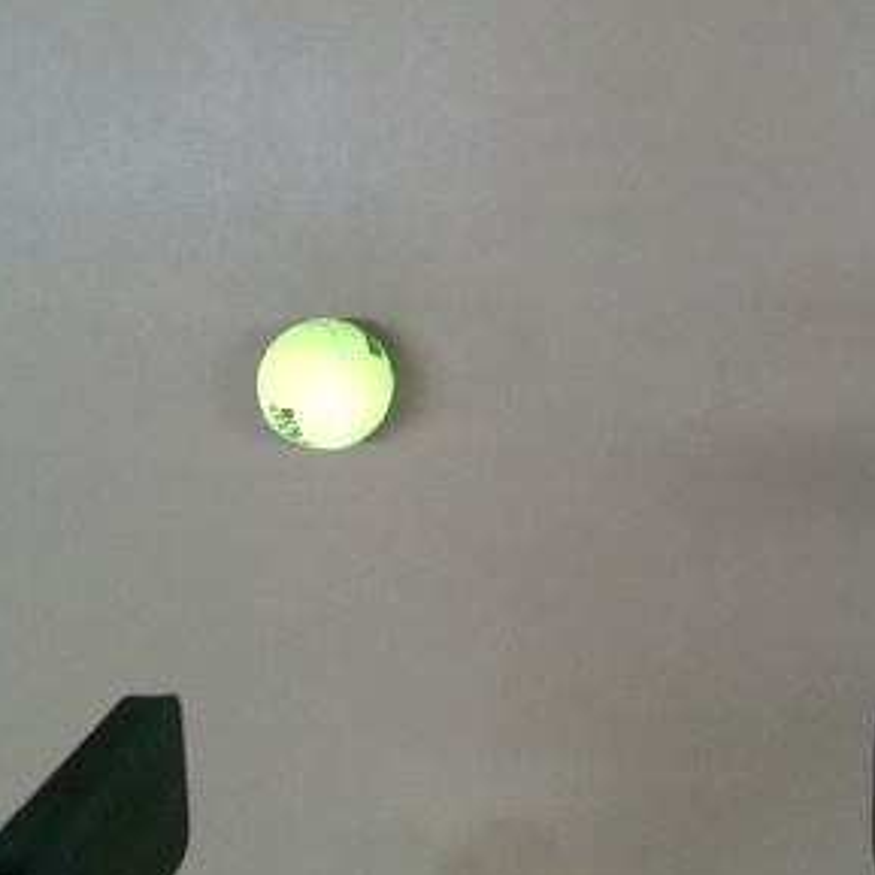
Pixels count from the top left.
### Could you tell me whether the tennis ball at [328, 370] would fit into a gap 100 millimetres wide?
yes

